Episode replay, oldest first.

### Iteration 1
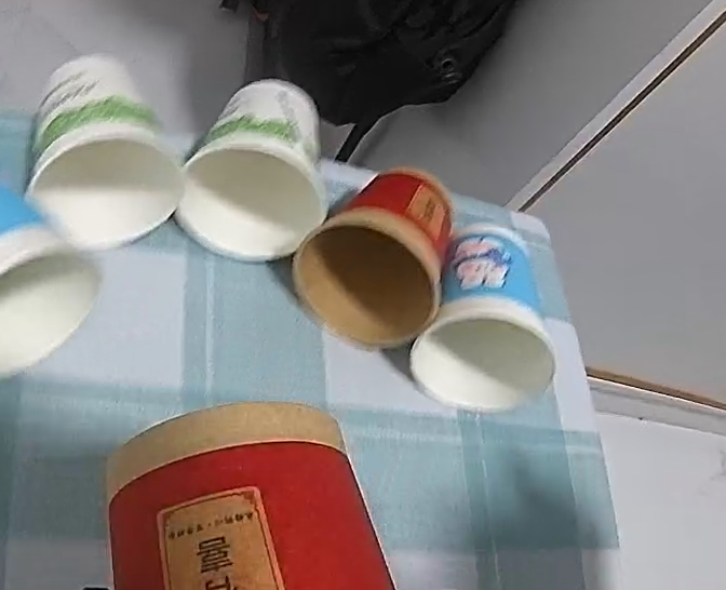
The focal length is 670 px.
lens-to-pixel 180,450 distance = 11 cm

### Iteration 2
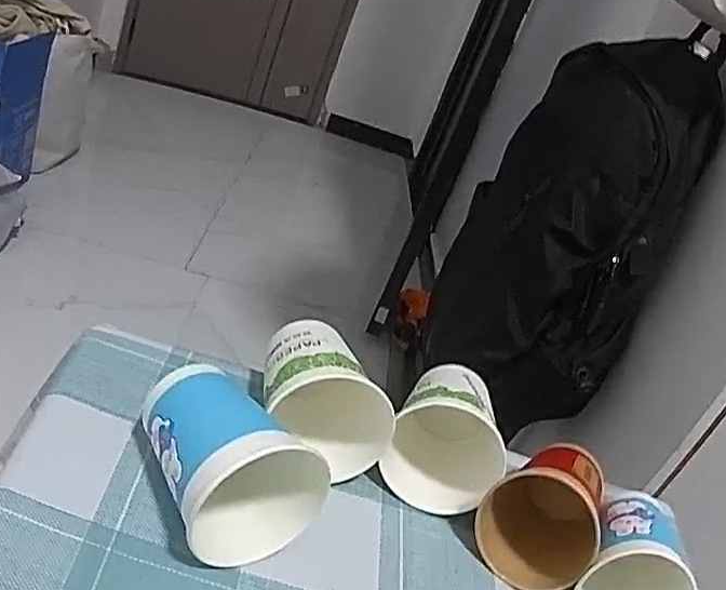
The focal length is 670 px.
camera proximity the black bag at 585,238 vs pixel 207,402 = pixel 207,402
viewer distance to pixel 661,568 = 32 cm

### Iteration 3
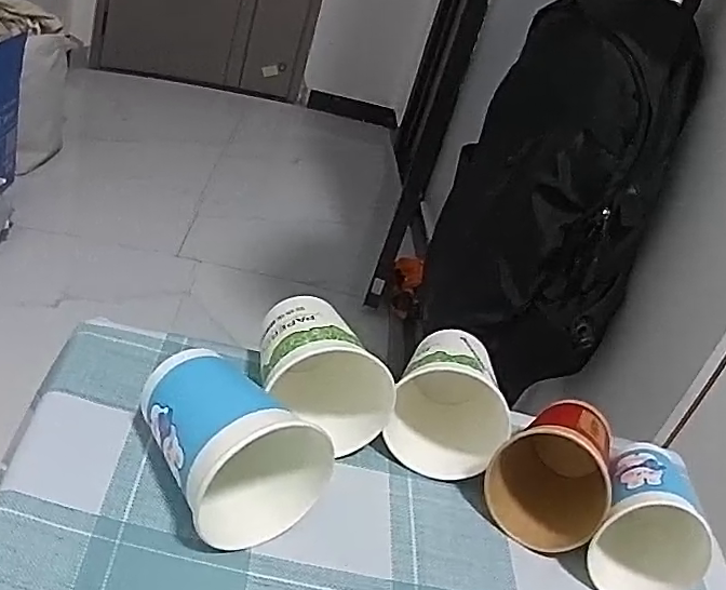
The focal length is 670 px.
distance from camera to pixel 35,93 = 140 cm
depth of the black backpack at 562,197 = 60 cm
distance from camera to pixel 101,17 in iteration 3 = 235 cm
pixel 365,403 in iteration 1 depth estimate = 33 cm
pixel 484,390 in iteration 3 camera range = 35 cm
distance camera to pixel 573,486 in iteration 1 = 36 cm
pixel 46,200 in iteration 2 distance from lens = 141 cm
